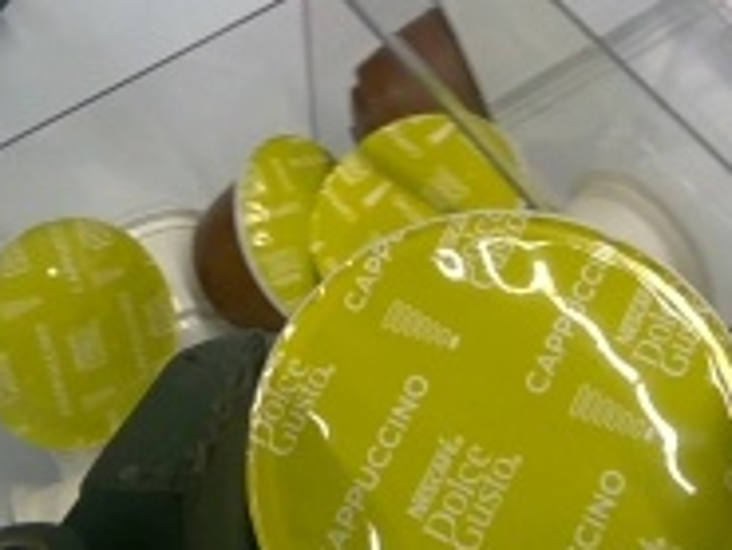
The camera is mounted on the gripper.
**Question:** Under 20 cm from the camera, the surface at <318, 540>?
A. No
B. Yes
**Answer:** B

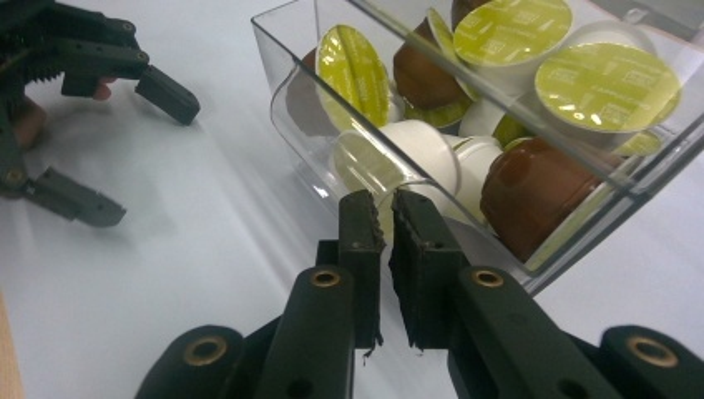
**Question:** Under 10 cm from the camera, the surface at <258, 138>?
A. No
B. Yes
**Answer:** A

